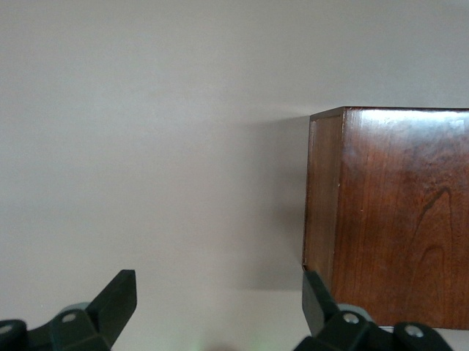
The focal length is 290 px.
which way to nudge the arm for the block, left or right right
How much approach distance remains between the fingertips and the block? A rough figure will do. 0.26 metres
